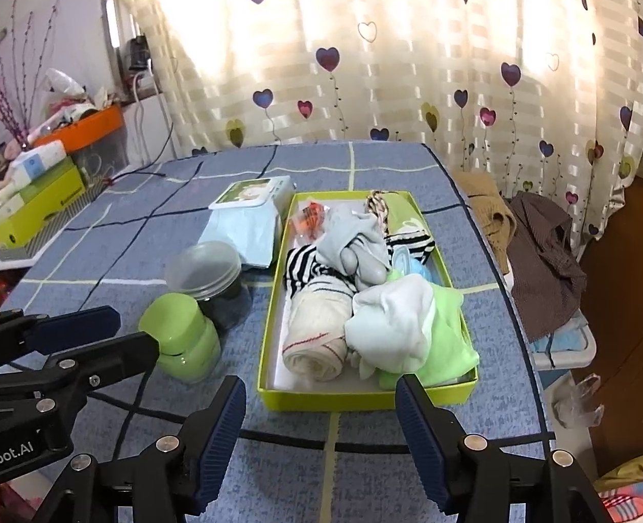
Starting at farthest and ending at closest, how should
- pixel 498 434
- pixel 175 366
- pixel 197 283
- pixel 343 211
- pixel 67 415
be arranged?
pixel 343 211 → pixel 197 283 → pixel 175 366 → pixel 498 434 → pixel 67 415

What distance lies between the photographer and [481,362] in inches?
8.93

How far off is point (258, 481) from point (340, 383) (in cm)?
9.6

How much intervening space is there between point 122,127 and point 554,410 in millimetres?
1664

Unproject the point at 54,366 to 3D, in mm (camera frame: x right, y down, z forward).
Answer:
(-99, 35, 80)

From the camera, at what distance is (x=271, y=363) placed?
228 mm

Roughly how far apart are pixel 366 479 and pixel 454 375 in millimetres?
92

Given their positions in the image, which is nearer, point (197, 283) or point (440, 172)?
point (197, 283)

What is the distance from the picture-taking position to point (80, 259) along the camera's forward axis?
414 mm

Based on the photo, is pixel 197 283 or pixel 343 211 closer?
pixel 197 283

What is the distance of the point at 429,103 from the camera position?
0.669 metres

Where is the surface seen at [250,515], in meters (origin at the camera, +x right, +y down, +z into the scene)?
(-0.046, 0.158, 0.146)

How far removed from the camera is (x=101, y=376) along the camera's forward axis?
0.096m

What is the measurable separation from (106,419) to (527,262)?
813mm

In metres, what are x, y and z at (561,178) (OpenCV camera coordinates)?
(0.686, -0.264, 0.688)

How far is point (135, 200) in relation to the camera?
21.95 inches

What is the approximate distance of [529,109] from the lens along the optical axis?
63.5 centimetres

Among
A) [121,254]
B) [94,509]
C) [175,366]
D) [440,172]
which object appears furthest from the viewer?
[440,172]

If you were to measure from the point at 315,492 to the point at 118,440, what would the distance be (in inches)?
6.55

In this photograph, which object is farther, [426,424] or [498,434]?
[498,434]

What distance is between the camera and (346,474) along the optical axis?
0.169 m

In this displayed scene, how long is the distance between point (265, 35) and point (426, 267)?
65.5cm

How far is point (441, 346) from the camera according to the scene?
0.202m
